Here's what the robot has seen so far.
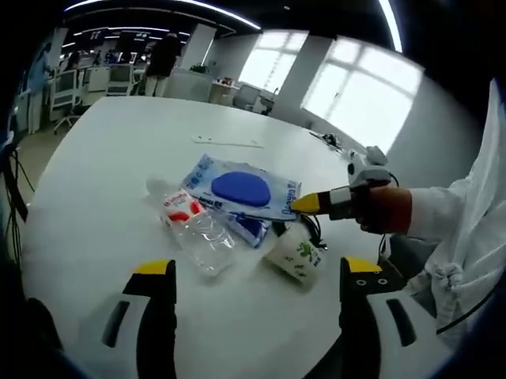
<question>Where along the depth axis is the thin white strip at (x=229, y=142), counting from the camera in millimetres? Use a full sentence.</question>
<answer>As far as I can tell, the thin white strip at (x=229, y=142) is 551 millimetres from the camera.</answer>
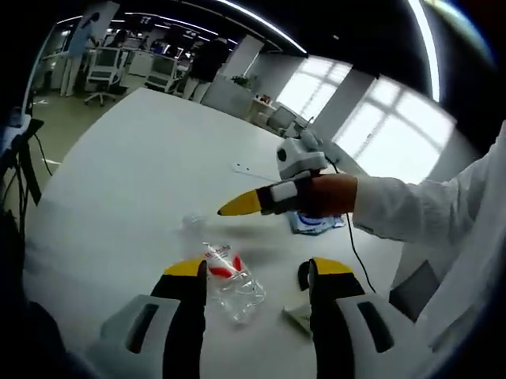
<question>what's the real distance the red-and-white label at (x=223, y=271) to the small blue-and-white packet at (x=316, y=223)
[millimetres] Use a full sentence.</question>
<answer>The Euclidean distance from the red-and-white label at (x=223, y=271) to the small blue-and-white packet at (x=316, y=223) measures 373 millimetres.</answer>
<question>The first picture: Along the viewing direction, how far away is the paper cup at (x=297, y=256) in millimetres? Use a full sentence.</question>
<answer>The paper cup at (x=297, y=256) sits 209 millimetres from the camera.</answer>
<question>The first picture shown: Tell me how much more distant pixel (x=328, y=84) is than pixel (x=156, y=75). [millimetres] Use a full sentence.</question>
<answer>The distance from the camera to pixel (x=328, y=84) exceeds that to pixel (x=156, y=75) by 575 millimetres.</answer>
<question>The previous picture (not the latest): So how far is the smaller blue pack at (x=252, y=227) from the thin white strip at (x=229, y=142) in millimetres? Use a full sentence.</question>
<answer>The Euclidean distance from the smaller blue pack at (x=252, y=227) to the thin white strip at (x=229, y=142) measures 368 millimetres.</answer>
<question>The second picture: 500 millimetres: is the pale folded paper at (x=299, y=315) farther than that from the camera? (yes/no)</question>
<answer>no</answer>
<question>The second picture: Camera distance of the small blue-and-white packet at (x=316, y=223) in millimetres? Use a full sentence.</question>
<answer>The estimated depth of the small blue-and-white packet at (x=316, y=223) from the camera is 481 millimetres.</answer>
